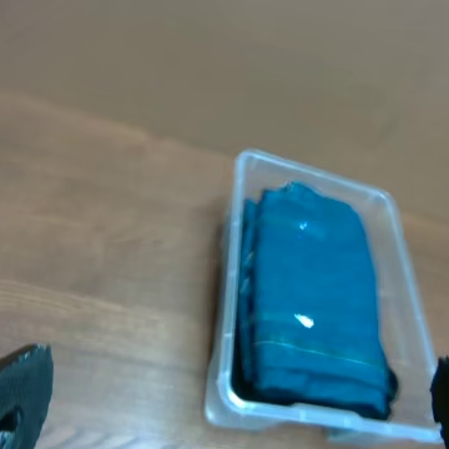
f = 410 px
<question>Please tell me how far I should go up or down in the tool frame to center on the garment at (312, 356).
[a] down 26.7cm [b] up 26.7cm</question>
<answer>[a]</answer>
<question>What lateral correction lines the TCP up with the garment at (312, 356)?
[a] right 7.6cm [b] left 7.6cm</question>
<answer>[a]</answer>
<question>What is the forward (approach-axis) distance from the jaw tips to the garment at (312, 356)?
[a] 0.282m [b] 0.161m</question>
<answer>[a]</answer>
